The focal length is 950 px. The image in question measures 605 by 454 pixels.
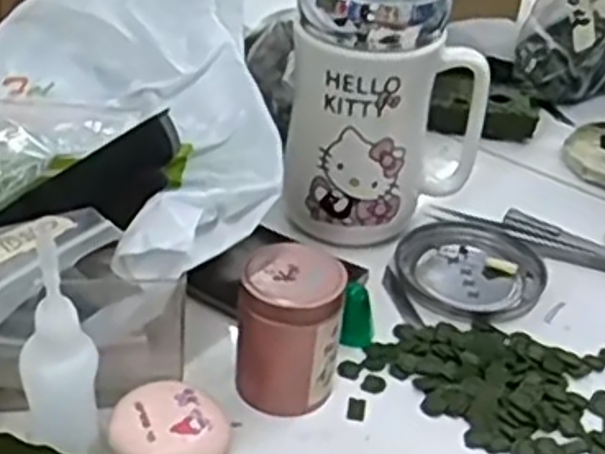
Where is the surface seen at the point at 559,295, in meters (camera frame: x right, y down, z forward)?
(0.137, 0.037, 0.505)

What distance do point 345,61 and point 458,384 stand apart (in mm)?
163

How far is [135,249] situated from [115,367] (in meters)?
0.064

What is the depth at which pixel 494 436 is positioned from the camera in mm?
413

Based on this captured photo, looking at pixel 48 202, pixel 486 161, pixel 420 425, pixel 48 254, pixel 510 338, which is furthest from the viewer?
pixel 486 161

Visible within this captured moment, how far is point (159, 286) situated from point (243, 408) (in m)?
0.080

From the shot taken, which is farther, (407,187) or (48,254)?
(407,187)

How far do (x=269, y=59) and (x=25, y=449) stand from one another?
1.055ft

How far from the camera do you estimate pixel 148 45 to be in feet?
1.535

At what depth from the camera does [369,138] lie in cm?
48.6

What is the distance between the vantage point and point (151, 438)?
370mm

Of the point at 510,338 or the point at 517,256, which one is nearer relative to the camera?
the point at 510,338

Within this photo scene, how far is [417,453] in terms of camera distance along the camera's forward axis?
0.406 meters

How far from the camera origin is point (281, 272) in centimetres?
39.8

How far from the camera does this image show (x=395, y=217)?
51.7cm

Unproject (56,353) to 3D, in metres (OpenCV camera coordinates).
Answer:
(-0.092, 0.047, 0.349)

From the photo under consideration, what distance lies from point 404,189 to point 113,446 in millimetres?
218

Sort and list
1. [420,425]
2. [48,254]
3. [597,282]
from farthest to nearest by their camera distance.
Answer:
[597,282] > [420,425] > [48,254]

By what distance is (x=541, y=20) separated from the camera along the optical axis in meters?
0.697

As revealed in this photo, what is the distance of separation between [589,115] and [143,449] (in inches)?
18.38

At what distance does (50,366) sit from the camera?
0.348 m

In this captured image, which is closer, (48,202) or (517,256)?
(48,202)

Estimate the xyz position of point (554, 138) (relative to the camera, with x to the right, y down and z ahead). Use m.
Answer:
(0.174, -0.060, 0.664)
